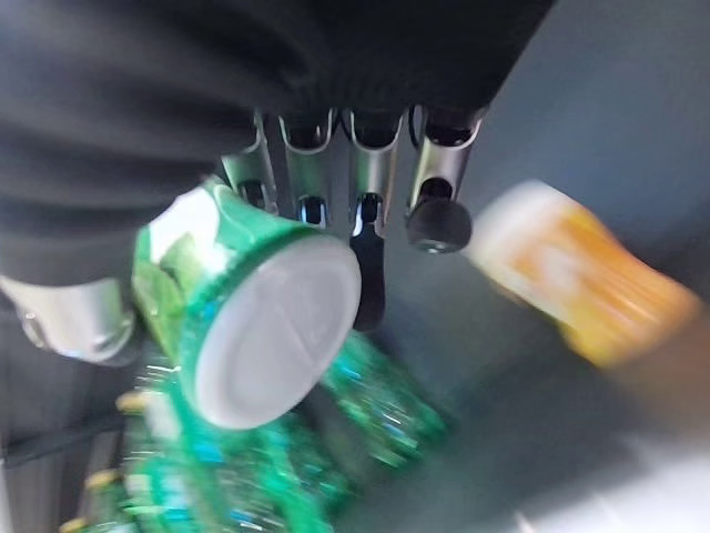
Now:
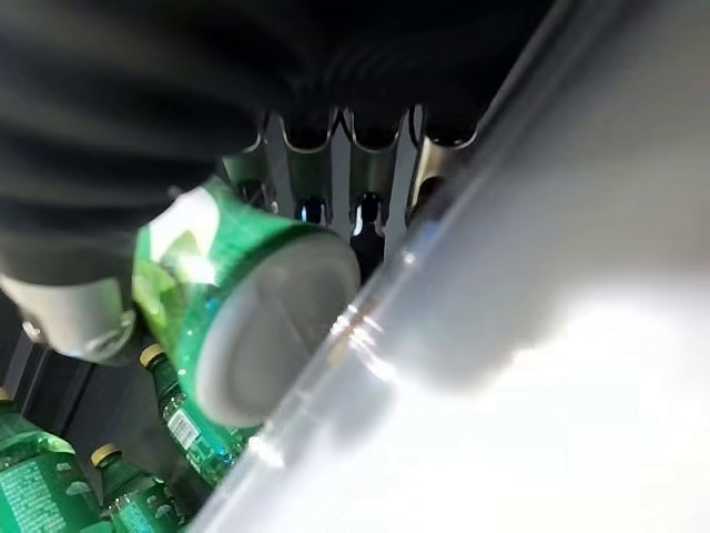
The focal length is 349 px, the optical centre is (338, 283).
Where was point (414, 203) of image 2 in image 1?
on the gripper
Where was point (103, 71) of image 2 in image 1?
on the gripper
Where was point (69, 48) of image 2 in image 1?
on the gripper
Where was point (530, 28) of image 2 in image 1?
on the gripper
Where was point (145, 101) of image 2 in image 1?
on the gripper
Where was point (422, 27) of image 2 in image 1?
on the gripper
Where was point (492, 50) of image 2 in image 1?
on the gripper
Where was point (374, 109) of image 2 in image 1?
on the gripper
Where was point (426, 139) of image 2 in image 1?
on the gripper
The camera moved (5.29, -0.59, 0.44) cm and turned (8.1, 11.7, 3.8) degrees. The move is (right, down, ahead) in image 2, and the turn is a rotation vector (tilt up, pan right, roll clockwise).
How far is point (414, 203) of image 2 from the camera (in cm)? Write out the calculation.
Same point in image 1: it moves with the camera, so can't triangulate
Depth ≈ 10.1 cm
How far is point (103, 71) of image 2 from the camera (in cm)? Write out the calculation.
Same point in image 1: it moves with the camera, so can't triangulate
Depth ≈ 4.5 cm
